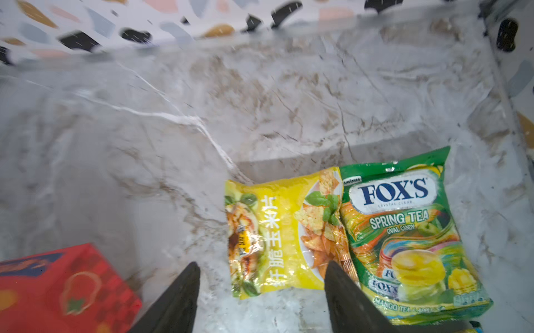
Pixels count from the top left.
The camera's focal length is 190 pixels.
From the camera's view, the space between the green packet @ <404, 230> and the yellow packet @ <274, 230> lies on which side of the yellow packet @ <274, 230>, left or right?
Right.
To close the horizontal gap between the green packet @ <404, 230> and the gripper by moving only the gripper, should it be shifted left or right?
Right.
